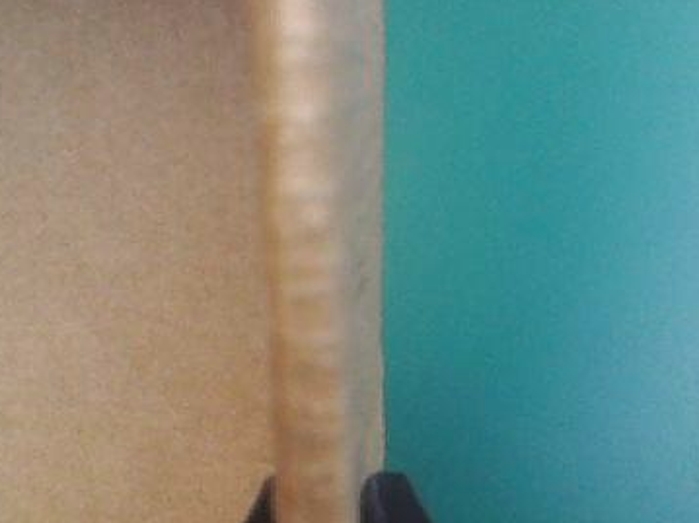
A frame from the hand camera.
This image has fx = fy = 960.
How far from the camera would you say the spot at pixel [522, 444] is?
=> ~41.1 cm.
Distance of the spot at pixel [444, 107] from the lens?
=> ~50.9 cm.
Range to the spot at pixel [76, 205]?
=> ~14.9 cm.
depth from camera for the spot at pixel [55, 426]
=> ~15.8 cm.
